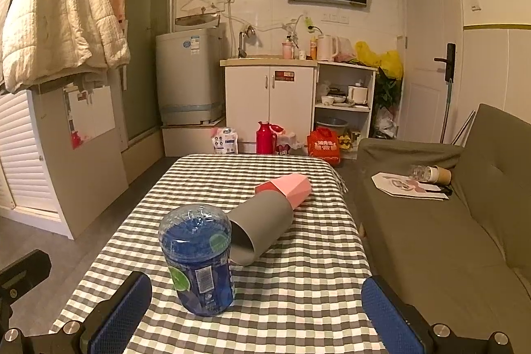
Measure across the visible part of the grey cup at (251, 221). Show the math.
Real size ≈ 6.7 cm
Edge pixels: (238, 206), (272, 244)
Size in pixels = √((272 − 238)² + (244 − 206)²) = 51 px
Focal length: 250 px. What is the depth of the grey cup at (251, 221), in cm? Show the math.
Depth = focal length × real size / size in pixels = 250 × 6.7 / 51 = 32.8 cm
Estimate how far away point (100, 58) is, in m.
0.870
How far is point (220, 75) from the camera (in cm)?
191.1
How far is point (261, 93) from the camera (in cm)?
184.6
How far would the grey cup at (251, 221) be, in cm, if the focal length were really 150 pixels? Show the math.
Depth = focal length × real size / size in pixels = 150 × 6.7 / 51 = 19.7 cm
